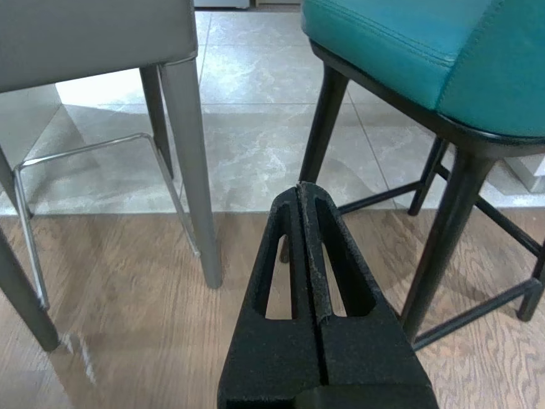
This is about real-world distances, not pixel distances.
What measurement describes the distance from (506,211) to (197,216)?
901 millimetres

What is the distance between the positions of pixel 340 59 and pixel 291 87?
1.13 meters

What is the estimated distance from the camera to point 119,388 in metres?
0.74

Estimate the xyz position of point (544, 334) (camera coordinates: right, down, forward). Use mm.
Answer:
(590, 282, 861)

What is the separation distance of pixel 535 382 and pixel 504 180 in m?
0.66

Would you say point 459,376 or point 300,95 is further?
point 300,95

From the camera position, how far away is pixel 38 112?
1334 millimetres

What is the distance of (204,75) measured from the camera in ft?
5.59

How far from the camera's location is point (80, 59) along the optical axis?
49.3 cm

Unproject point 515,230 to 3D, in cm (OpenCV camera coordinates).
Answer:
(49.1, 5.4, 80.9)

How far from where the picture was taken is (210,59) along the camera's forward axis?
1.81 meters

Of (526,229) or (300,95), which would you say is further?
(300,95)

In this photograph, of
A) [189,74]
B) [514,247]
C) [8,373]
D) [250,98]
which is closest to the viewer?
[189,74]

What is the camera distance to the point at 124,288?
899 mm

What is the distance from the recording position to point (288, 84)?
165.9 cm

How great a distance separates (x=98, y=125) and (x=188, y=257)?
0.70 meters

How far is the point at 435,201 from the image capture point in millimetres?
1174

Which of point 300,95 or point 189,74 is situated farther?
point 300,95

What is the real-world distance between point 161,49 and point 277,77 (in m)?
1.23

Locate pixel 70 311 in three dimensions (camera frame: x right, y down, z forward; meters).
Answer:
(-0.437, 0.230, 0.851)

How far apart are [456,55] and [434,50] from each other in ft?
0.08

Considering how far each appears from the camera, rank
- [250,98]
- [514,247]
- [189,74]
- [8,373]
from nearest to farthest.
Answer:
[189,74]
[8,373]
[514,247]
[250,98]

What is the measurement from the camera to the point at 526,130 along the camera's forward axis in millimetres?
380
